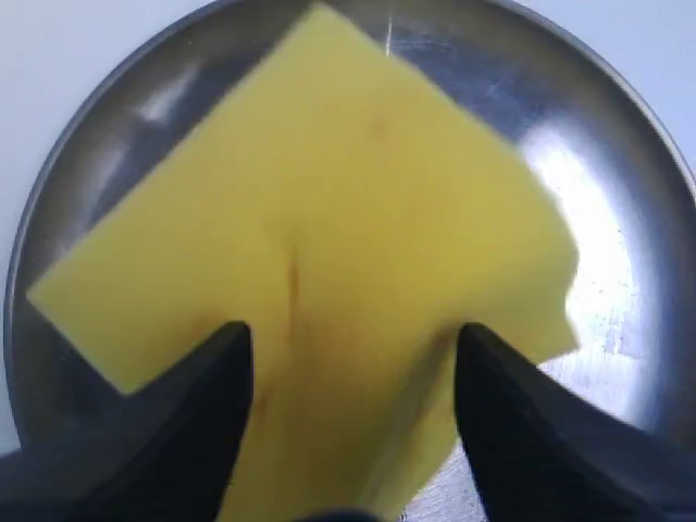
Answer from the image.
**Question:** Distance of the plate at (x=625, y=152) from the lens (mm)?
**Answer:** I'd estimate 193 mm.

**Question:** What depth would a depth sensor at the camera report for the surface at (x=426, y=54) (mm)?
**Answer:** About 200 mm from the camera.

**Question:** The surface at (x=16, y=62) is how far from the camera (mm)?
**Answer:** Estimated at 211 mm.

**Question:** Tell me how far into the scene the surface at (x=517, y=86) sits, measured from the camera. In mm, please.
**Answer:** Maybe 199 mm.

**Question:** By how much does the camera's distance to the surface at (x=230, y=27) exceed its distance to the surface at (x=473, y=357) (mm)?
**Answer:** Roughly 98 mm.

